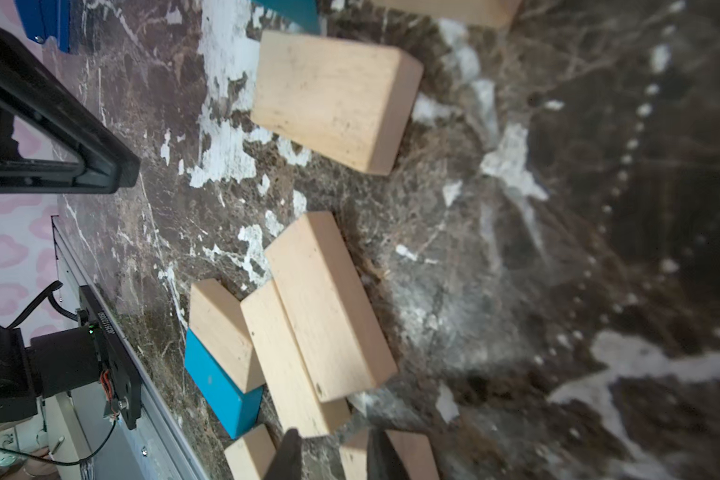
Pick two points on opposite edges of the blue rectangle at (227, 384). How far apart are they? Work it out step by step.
Physical span ≈ 5.7 cm
Edge pixels: (195, 335), (254, 424)
Span in pixels = √((254 − 195)² + (424 − 335)²) = 107 px
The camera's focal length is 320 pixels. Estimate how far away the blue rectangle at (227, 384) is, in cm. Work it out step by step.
Depth = focal length × physical span ÷ span in pixels = 320 × 5.7 ÷ 107 = 17.0 cm
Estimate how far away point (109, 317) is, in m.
0.378
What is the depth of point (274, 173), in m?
0.138
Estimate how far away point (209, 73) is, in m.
0.162
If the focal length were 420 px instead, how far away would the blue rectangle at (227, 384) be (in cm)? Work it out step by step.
Depth = focal length × physical span ÷ span in pixels = 420 × 5.7 ÷ 107 = 22.4 cm
